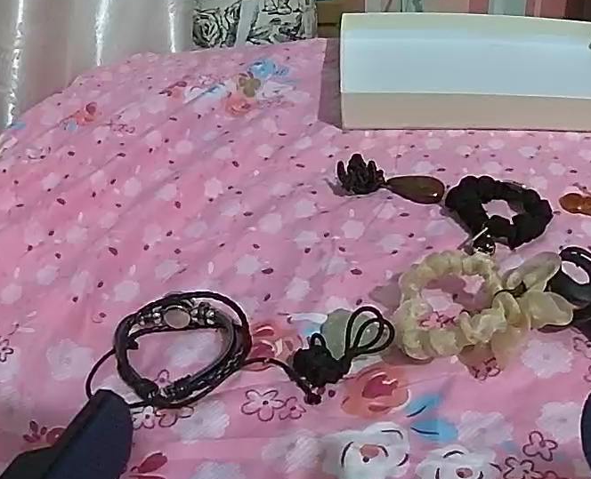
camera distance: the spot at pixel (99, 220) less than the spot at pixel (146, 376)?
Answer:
nope
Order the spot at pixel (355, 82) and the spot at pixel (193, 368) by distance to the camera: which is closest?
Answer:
spot at pixel (193, 368)
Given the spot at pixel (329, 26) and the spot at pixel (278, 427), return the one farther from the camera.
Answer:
spot at pixel (329, 26)
